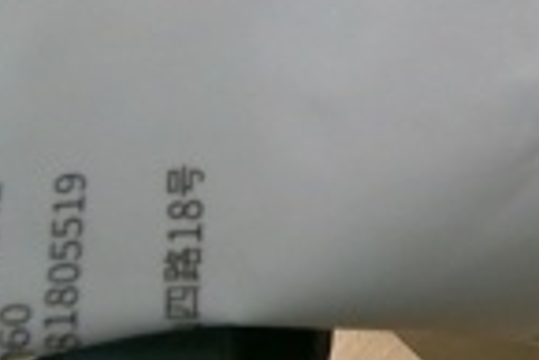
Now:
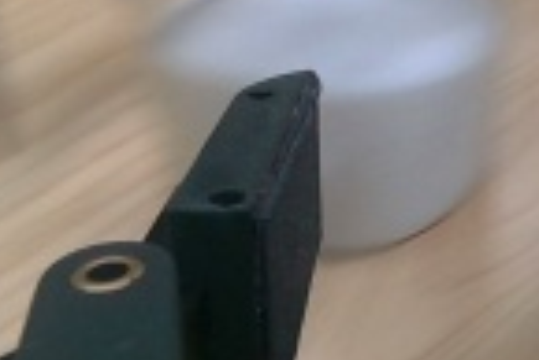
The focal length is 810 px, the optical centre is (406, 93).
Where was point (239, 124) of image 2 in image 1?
on the gripper
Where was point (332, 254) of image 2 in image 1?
out of view
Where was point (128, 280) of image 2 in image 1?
on the gripper
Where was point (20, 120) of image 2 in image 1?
out of view
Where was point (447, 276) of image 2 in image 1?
out of view
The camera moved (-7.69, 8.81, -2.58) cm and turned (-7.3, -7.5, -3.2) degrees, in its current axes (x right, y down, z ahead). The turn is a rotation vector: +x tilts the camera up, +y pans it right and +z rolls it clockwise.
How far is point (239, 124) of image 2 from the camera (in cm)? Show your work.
Same point in image 1: it moves with the camera, so can't triangulate
Depth ≈ 8.6 cm
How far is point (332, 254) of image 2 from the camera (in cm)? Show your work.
Same point in image 1: out of view, so can't triangulate
Depth ≈ 17.0 cm
